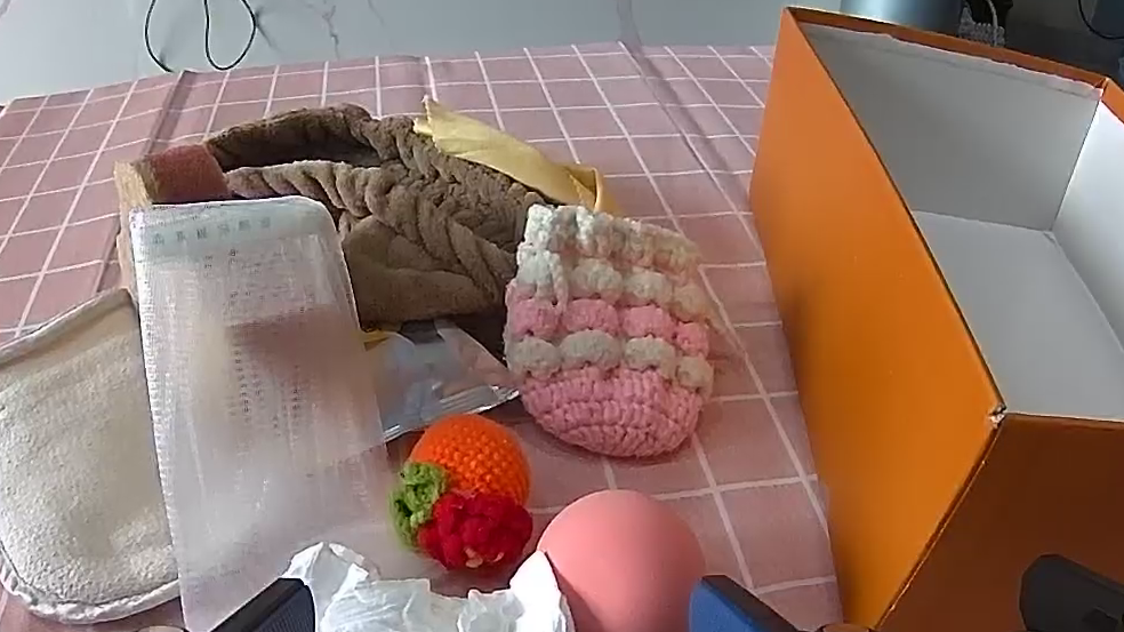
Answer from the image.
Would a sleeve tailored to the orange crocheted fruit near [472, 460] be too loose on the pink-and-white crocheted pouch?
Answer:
no
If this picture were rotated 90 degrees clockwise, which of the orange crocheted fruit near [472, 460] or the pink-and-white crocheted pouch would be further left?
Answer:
the orange crocheted fruit
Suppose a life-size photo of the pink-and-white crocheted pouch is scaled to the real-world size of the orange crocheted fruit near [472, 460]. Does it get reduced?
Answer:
yes
